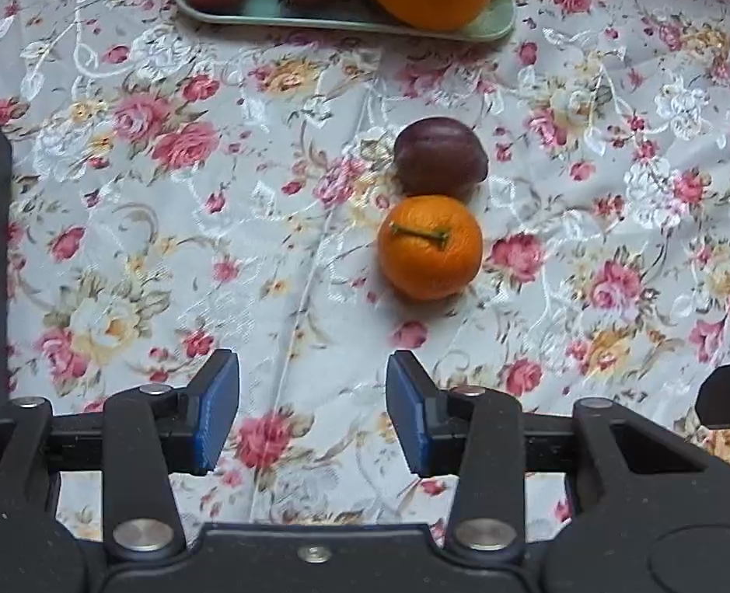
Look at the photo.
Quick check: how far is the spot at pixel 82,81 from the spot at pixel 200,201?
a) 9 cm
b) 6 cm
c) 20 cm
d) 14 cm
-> a
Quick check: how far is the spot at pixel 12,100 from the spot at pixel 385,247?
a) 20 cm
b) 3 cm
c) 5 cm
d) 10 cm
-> a
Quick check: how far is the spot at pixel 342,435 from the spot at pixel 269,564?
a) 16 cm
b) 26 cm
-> a
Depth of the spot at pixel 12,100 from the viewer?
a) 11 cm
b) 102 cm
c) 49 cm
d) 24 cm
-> d
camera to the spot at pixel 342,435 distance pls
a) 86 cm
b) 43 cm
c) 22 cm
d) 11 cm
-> c
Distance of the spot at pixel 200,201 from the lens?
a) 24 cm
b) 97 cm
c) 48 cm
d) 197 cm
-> a
